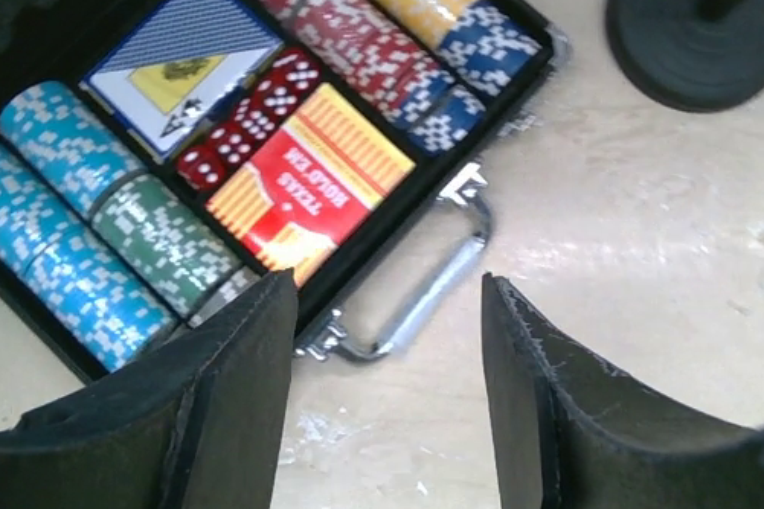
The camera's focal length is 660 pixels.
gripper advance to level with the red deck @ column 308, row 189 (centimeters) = 14.2
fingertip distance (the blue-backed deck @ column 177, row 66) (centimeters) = 25.2
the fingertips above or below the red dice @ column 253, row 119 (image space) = below
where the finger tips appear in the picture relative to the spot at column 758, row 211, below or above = below
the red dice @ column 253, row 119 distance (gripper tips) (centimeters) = 22.0
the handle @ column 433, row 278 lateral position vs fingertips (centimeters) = right 1.4
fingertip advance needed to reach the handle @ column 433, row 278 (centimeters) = 11.4
